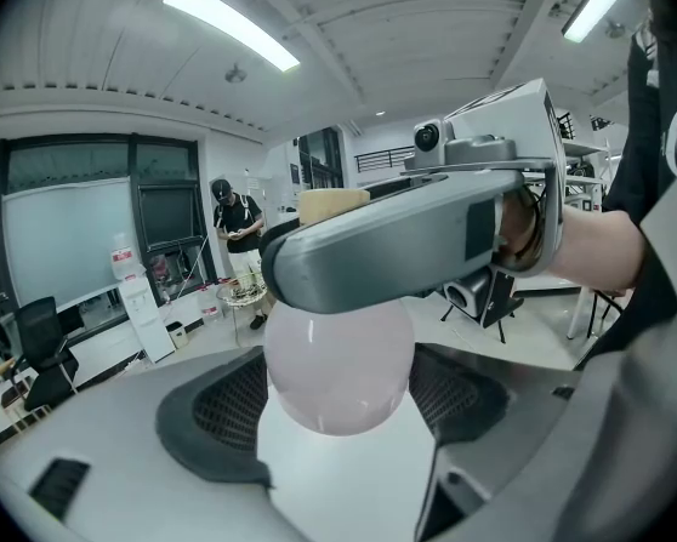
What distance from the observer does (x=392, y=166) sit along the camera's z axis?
6028 millimetres

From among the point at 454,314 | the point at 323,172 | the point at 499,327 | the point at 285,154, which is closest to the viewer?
the point at 499,327

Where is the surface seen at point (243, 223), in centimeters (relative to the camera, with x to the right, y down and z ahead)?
(-93.9, -45.7, 164.0)

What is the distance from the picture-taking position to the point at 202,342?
5.451ft

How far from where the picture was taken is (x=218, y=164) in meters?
2.089

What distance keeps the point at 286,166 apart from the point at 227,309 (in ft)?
9.886

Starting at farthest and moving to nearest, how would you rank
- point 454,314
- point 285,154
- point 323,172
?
point 323,172
point 285,154
point 454,314

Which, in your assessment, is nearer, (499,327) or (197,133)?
(499,327)

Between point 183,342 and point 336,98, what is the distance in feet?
12.045

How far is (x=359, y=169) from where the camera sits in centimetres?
648.9

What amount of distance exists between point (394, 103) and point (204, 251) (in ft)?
11.277

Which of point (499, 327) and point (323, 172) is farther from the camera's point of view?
point (323, 172)

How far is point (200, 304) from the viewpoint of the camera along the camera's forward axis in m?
1.904

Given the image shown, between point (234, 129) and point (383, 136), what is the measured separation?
565.7 cm

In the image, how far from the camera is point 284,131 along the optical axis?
8.385ft

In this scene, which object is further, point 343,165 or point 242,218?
point 343,165

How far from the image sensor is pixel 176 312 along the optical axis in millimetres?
1731

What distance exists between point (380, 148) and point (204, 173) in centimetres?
617.7

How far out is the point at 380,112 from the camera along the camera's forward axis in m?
2.024

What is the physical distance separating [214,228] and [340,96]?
2.578m

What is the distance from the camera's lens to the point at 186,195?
6.479 feet

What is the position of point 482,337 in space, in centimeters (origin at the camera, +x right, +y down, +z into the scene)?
(123.1, 59.5, 130.1)

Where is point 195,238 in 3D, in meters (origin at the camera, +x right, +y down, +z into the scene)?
(-2.017, -0.435, 2.175)
